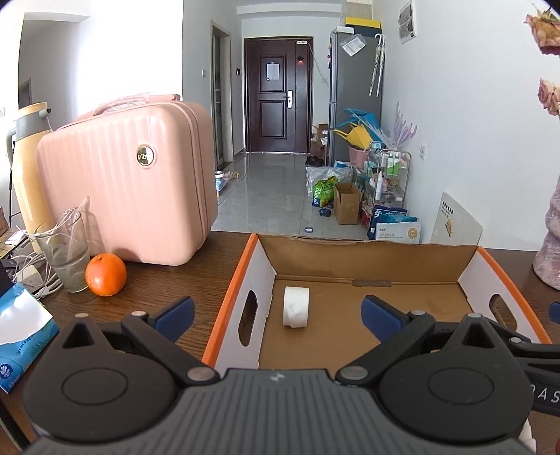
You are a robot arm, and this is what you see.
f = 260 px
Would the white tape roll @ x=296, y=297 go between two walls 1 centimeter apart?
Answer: No.
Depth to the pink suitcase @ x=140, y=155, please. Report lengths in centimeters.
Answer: 28.1 centimeters.
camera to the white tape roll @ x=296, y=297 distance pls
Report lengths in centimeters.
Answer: 27.0 centimeters.
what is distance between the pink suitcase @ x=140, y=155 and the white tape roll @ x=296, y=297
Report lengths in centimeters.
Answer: 24.9 centimeters.
